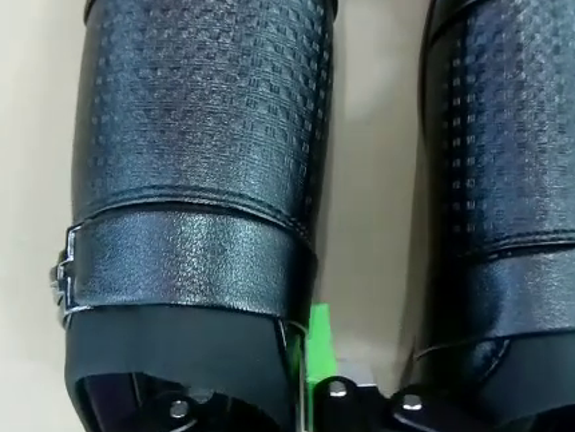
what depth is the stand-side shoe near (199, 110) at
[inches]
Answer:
Around 4 in
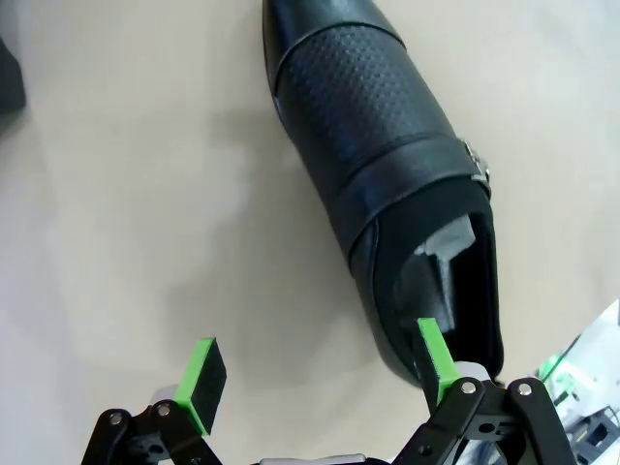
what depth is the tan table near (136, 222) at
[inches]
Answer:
Around 8 in
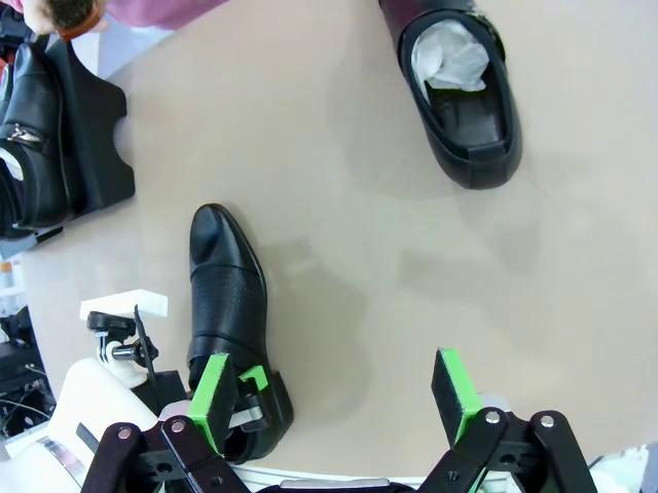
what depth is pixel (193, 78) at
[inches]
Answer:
Around 16 in
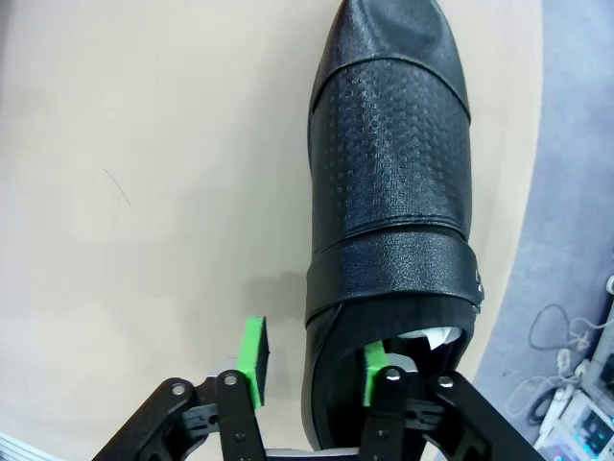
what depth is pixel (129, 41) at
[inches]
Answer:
Around 6 in
